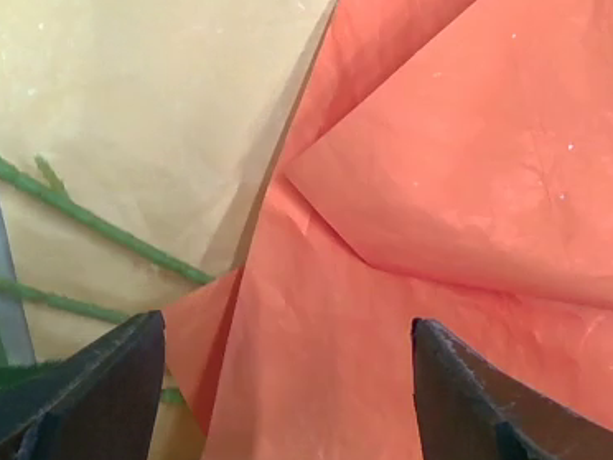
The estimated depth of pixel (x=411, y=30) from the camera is 0.242 metres.
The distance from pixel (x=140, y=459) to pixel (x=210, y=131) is 0.127 metres.
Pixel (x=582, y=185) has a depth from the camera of 0.223 metres.
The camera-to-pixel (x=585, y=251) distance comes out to 0.229 metres.
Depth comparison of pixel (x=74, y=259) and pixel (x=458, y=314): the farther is pixel (x=458, y=314).
